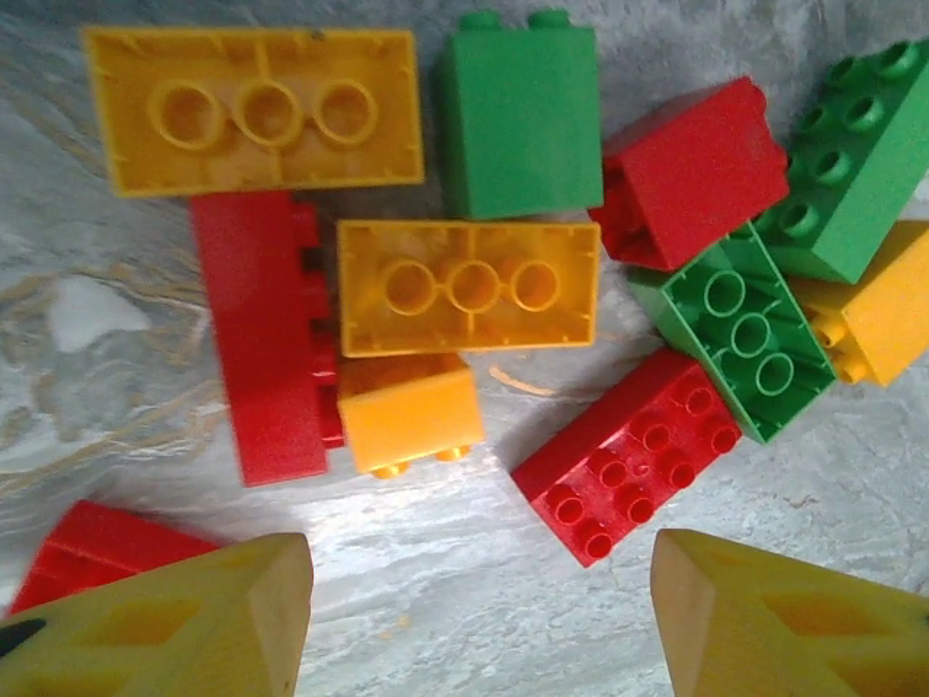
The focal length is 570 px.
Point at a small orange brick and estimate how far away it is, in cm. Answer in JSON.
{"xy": [410, 414], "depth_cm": 13.3}
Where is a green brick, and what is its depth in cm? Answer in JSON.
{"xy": [743, 337], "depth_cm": 16.8}
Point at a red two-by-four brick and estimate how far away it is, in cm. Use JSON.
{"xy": [623, 458], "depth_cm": 16.5}
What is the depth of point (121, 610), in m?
0.068
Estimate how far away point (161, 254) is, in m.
0.141
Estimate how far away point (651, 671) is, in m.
0.213
